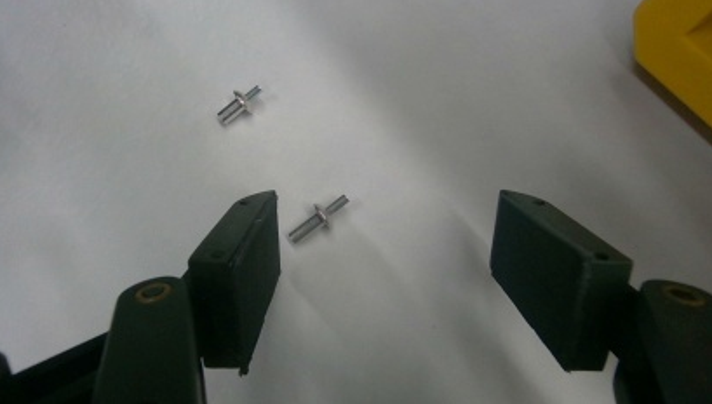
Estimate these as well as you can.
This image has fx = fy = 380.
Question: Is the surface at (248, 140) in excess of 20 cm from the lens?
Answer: no

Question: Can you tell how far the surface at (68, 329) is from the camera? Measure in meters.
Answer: 0.108 m

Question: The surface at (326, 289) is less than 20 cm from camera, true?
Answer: yes

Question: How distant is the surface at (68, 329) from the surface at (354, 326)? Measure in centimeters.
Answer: 8.3 cm

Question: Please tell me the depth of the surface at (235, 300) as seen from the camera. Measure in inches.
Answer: 2.6 in

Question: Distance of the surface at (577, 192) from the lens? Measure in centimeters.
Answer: 12.2 cm

